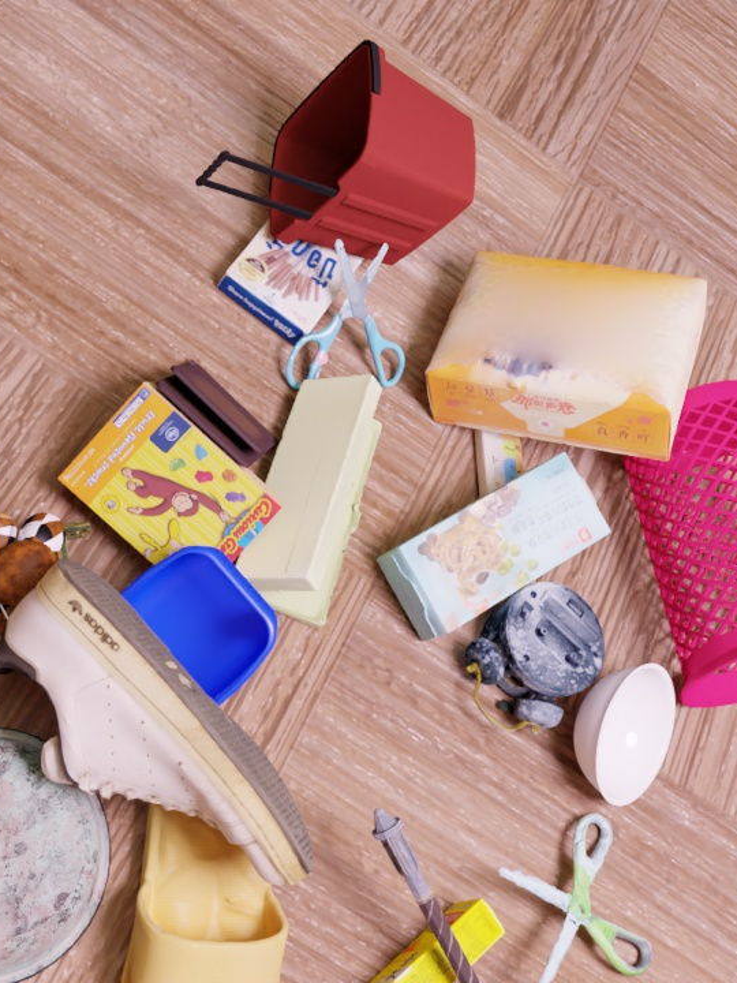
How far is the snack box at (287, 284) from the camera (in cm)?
103.0
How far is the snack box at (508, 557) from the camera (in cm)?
96.7
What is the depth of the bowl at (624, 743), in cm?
95.8
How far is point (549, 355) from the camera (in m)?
0.968
